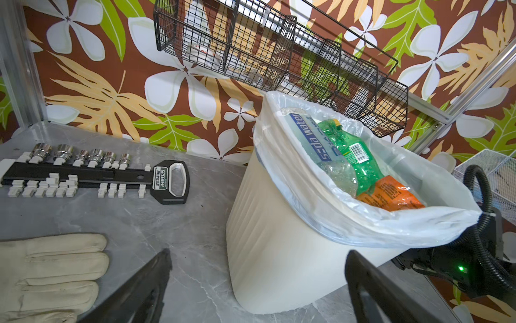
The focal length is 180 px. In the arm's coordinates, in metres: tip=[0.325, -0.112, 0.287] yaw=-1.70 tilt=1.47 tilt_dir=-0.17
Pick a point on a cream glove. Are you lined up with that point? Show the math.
Cream glove: at (49, 267)
Going straight down, the gripper lands: below the picture
Offset right in the picture ≈ -0.199 m
Offset up in the picture ≈ 0.087 m
Picture right, in the arm's axes = (cos(yaw), sin(yaw)) = (cos(-1.70), sin(-1.70)) = (-0.129, -0.992)
Picture up, in the arm's axes = (-sin(yaw), cos(yaw)) = (0.992, -0.129)
Move = offset right × picture right + offset up × picture up = -0.199 × (-0.129, -0.992) + 0.087 × (0.992, -0.129) = (0.112, 0.186) m
New position = tip + move = (0.325, -0.112) + (0.112, 0.186) = (0.437, 0.074) m
Distance to move = √(0.112² + 0.186²) = 0.217 m
Lined up (within 0.02 m)? 0.217 ≥ 0.02, so no
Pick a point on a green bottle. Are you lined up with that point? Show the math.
Green bottle: at (350, 145)
Going straight down, the gripper lands: below the picture
Offset right in the picture ≈ 0.163 m
Offset up in the picture ≈ 0.207 m
Picture right, in the arm's axes = (cos(yaw), sin(yaw)) = (cos(-1.70), sin(-1.70)) = (-0.129, -0.992)
Picture up, in the arm's axes = (-sin(yaw), cos(yaw)) = (0.992, -0.129)
Move = offset right × picture right + offset up × picture up = 0.163 × (-0.129, -0.992) + 0.207 × (0.992, -0.129) = (0.184, -0.188) m
New position = tip + move = (0.325, -0.112) + (0.184, -0.188) = (0.509, -0.300) m
Distance to move = √(0.184² + (-0.188)²) = 0.263 m
Lined up (within 0.02 m)? 0.263 ≥ 0.02, so no
